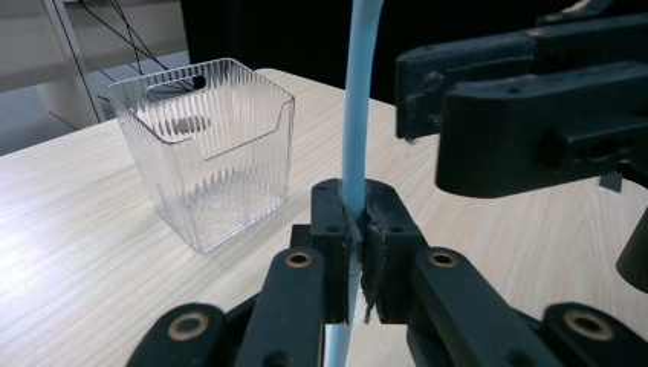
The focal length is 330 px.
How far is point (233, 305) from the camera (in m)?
0.233
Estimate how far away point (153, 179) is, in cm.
25.1
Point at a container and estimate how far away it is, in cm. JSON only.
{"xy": [208, 133], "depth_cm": 31.1}
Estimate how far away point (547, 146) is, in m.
0.067
